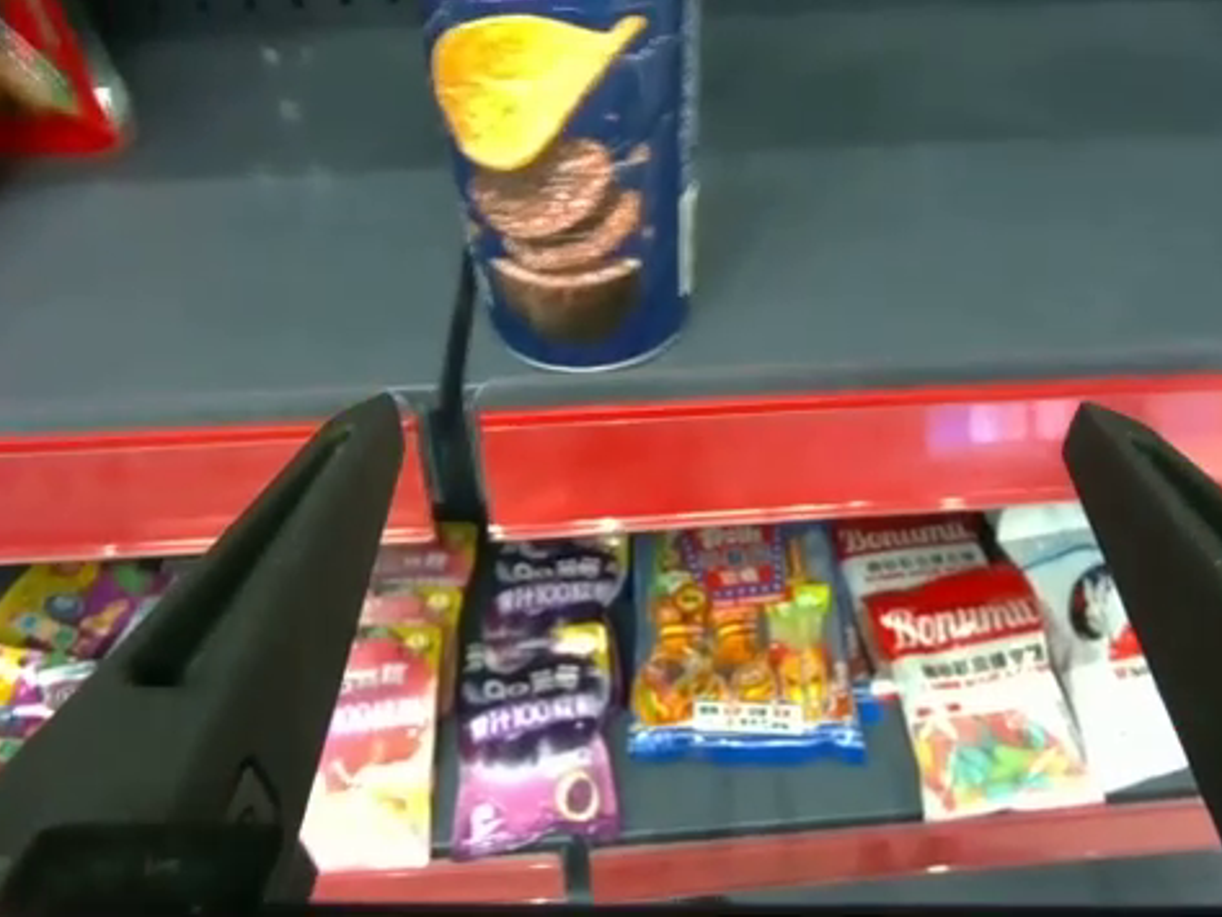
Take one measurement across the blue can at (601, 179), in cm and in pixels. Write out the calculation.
Physical size ≈ 6.3 cm
Edges: (458, 179), (693, 179)
Size in pixels = 693 − 458 = 235 px
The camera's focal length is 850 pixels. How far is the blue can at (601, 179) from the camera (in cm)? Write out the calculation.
Distance = focal length × physical size ÷ size in pixels = 850 × 6.3 ÷ 235 = 22.8 cm
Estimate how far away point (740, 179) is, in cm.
33.2
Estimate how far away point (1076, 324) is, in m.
0.269
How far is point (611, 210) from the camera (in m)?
0.221
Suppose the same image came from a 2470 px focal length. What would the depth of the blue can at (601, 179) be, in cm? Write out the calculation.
Distance = focal length × physical size ÷ size in pixels = 2470 × 6.3 ÷ 235 = 66.2 cm
